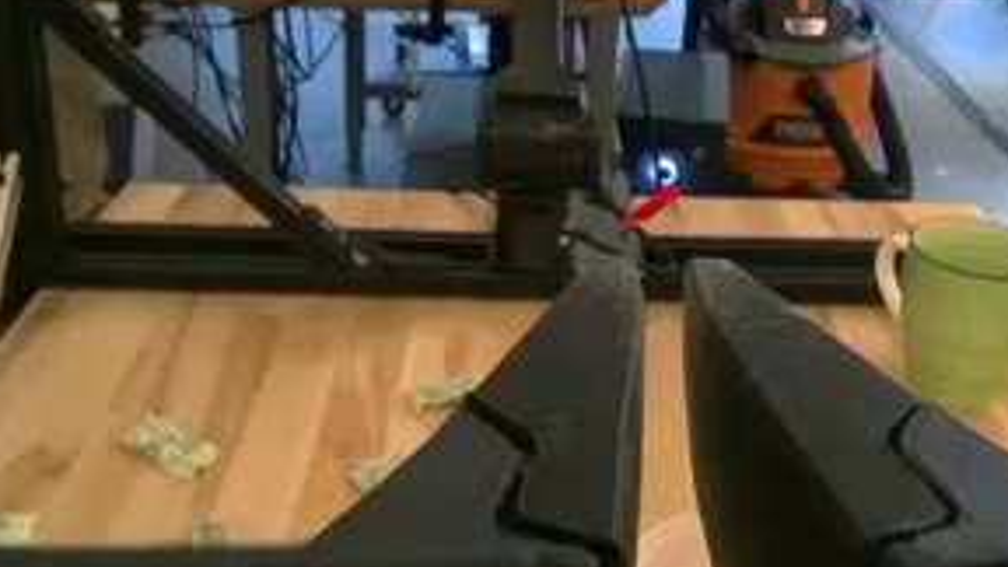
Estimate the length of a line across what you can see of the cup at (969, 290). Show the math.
True size ≈ 11.1 cm
Endpoints: (948, 220), (1001, 391)
Size in the image = √((1001 − 948)² + (391 − 220)²) = 179 px
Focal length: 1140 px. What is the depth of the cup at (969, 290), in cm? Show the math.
Depth = focal length × true size / size in the image = 1140 × 11.1 / 179 = 70.7 cm
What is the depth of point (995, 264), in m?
0.702
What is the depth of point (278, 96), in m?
1.993
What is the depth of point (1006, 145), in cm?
344.0
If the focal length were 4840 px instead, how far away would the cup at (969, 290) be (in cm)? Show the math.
Depth = focal length × true size / size in the image = 4840 × 11.1 / 179 = 300.1 cm
